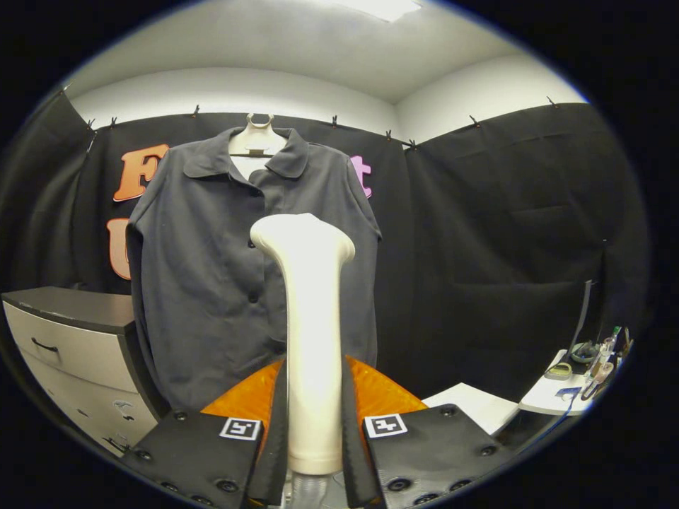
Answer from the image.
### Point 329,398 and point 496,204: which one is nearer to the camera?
Point 329,398 sits closer.

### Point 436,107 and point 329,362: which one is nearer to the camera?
Point 329,362 sits closer.

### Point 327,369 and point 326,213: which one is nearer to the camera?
Point 327,369 sits closer.

